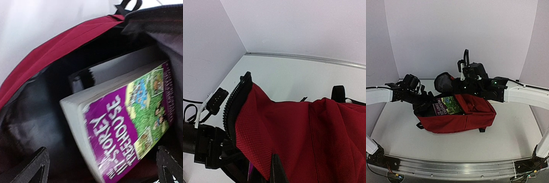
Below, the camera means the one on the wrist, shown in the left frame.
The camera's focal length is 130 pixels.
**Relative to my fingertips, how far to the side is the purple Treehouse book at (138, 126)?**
right by 42 millimeters

